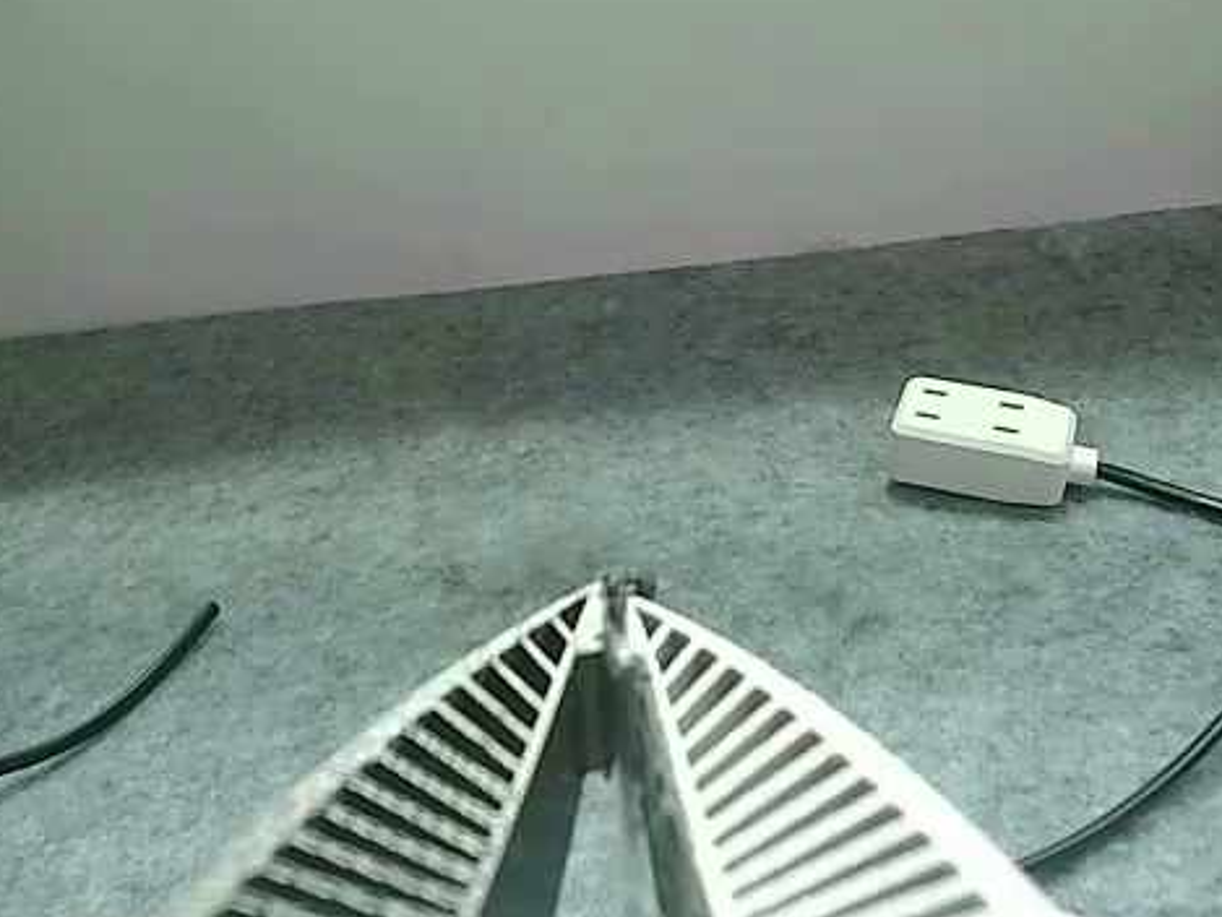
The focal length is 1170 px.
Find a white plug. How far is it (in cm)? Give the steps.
Position in the image: (965, 438)
Opposite edges: (891, 425), (1097, 463)
Apparent size = √((1097 - 891)² + (463 - 425)²) = 209 px
Real size ≈ 5.7 cm
Depth = focal length × real size / apparent size = 1170 × 5.7 / 209 = 31.9 cm
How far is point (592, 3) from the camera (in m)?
0.41
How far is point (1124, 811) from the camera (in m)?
0.24
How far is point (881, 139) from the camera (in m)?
0.44
